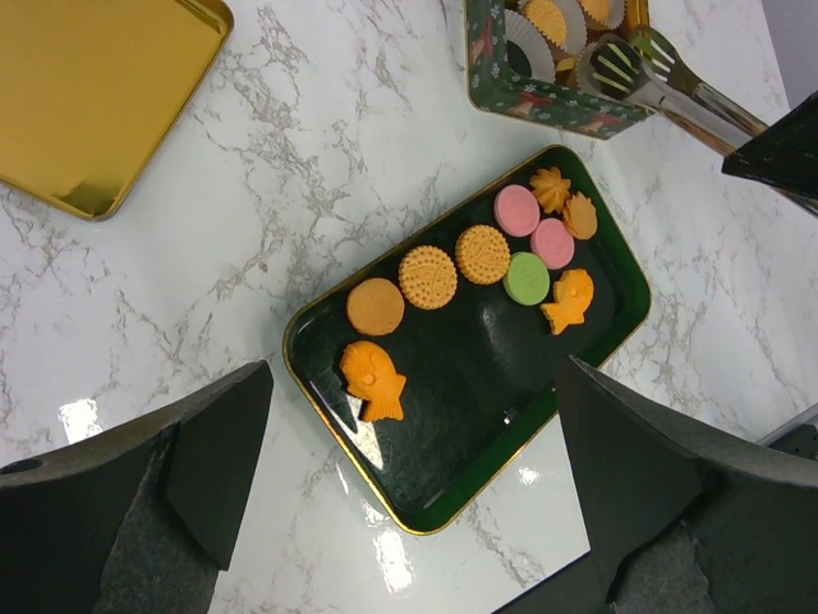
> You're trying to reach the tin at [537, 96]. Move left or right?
right
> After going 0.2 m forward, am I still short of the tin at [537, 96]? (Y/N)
Y.
